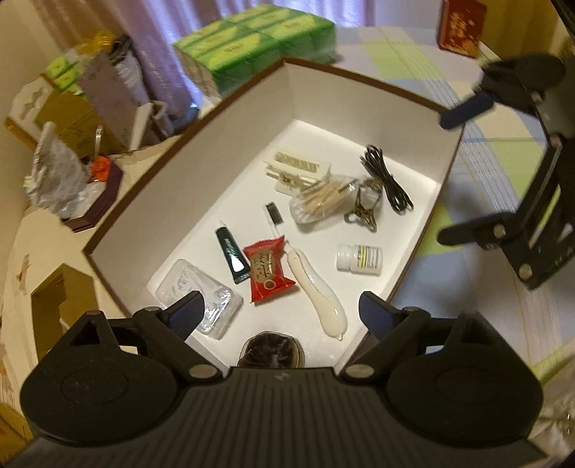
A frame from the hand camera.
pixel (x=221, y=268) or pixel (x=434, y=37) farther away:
pixel (x=434, y=37)
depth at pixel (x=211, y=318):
26 cm
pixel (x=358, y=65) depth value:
46 cm
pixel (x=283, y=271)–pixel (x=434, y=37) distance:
73 cm
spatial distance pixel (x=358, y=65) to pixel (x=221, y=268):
47 cm
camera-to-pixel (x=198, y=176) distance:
30 cm
